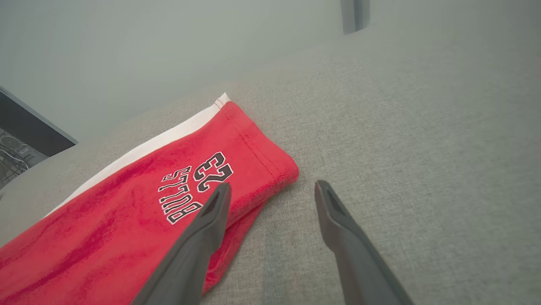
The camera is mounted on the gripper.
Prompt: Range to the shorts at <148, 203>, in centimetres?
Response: The depth is 16.8 cm.

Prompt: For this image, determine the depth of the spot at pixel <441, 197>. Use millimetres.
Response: I'd estimate 111 mm.

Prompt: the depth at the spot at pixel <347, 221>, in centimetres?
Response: Approximately 7.9 cm.

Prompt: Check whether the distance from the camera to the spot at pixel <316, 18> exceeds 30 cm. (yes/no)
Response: yes

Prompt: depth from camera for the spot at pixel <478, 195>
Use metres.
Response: Approximately 0.106 m.

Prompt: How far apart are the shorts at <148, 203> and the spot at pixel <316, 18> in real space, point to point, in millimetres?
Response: The distance is about 539 mm.

